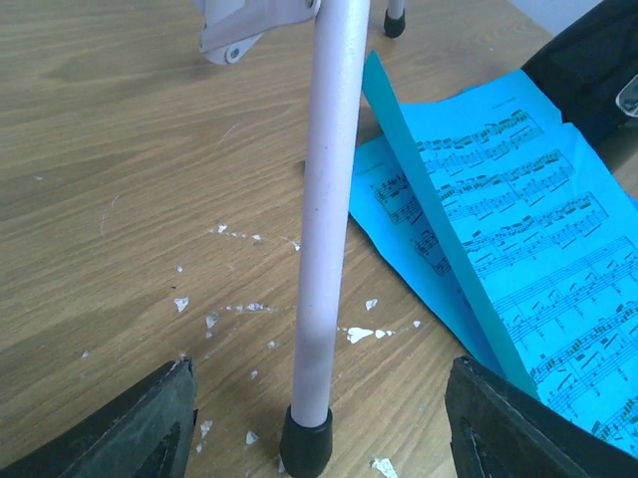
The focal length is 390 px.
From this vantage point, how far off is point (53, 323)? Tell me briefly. Depth: 15.2 centimetres.
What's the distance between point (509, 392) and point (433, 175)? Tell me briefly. I'd say 20.8 centimetres.
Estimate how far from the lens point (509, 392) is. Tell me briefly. 7.2 centimetres, roughly.
